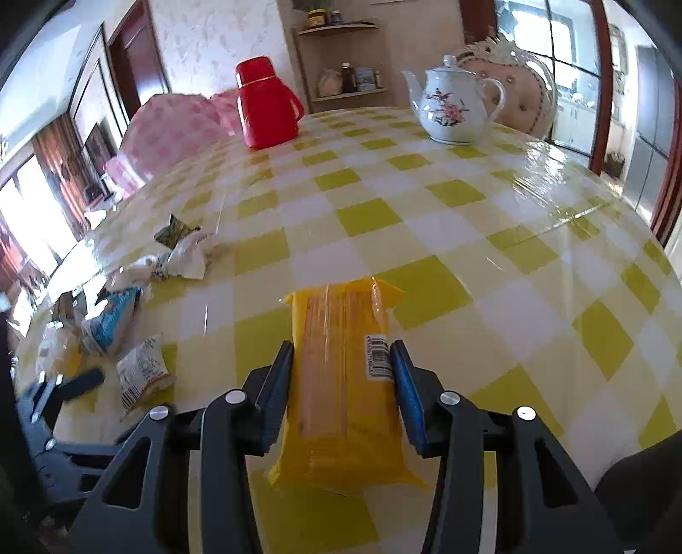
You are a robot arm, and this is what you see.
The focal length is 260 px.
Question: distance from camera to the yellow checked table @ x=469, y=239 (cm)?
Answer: 21.2 cm.

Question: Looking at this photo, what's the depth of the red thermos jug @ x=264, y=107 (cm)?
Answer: 47.8 cm.

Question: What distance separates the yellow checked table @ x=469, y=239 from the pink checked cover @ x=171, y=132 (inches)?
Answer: 51.5 in.

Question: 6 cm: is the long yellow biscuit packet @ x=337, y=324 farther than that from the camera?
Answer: Yes.

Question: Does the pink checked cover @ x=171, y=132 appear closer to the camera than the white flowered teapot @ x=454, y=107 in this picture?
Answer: No.

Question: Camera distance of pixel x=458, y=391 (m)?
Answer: 0.126 m.

